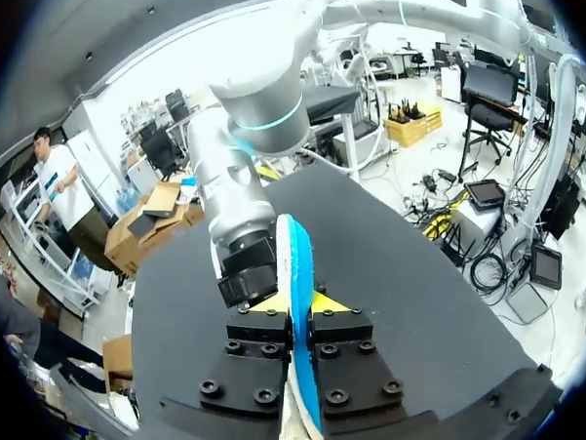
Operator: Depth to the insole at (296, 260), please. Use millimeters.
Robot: The camera is 98 mm from the insole at (296, 260).
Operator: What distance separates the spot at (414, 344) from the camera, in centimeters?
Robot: I'd say 20.6 cm.
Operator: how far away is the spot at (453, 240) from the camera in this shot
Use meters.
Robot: That's 0.864 m.
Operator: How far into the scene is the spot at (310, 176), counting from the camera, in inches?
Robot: It's 21.3 in away.
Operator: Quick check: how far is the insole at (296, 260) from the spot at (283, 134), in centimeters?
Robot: The distance is about 20.6 cm.
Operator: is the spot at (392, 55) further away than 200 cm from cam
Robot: Yep.
